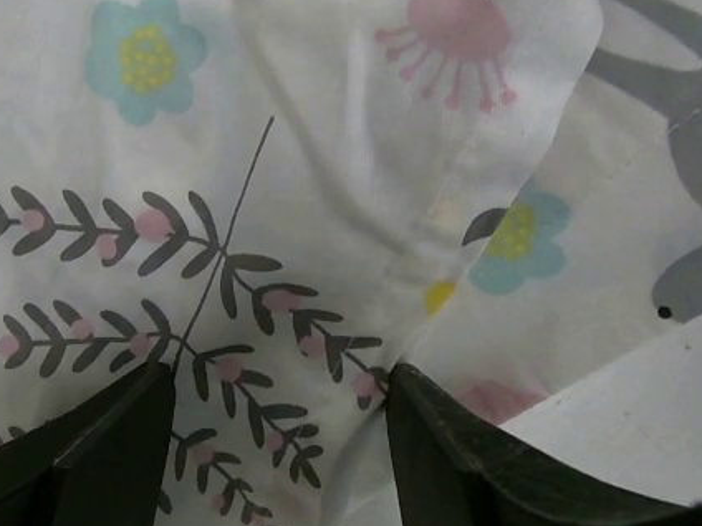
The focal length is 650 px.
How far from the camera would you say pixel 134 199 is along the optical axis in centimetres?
13.5

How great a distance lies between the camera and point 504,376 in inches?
6.25

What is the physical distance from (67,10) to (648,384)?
15.9cm

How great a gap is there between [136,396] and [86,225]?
40mm

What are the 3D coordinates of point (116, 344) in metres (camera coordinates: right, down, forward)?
(-0.052, 0.018, 0.138)

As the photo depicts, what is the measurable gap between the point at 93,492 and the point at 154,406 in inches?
1.52

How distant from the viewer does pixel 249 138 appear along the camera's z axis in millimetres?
138

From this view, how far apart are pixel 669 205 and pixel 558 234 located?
0.03 m

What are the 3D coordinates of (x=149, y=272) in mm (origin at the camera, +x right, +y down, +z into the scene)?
(-44, 2, 137)

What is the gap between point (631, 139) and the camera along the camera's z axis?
0.505 feet

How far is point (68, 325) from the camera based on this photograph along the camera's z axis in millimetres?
136

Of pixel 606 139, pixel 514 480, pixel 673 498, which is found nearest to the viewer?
pixel 514 480

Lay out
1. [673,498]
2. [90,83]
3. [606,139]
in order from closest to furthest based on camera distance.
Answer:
[90,83], [606,139], [673,498]

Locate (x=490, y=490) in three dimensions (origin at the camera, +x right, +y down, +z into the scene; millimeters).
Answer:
(16, 27, 75)

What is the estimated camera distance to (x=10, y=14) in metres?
0.12

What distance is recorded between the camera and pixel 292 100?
0.14 m

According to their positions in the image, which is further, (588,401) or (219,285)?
(588,401)

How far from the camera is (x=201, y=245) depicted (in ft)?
0.45

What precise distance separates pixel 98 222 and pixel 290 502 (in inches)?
3.05

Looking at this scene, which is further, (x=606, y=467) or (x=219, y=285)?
(x=606, y=467)

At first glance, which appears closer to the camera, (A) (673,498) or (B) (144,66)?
(B) (144,66)

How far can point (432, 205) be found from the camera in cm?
14.3

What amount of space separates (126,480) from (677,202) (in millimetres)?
137
